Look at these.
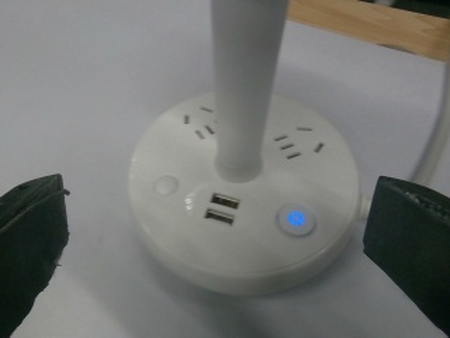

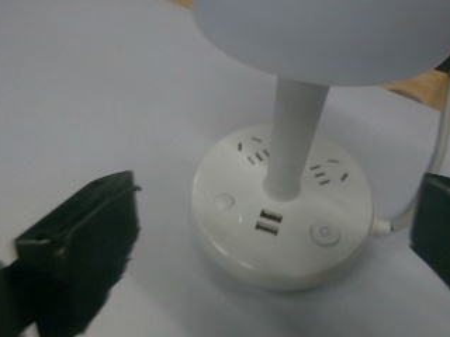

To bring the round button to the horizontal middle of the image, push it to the left.
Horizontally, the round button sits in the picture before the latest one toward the right.
